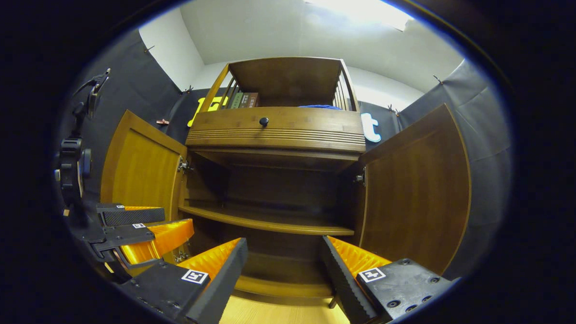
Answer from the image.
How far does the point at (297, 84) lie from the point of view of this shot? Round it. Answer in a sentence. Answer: The depth is 0.65 meters.
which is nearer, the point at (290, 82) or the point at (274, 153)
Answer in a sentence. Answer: That's the point at (274, 153).
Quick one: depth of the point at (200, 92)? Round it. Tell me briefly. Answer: Roughly 0.76 meters.
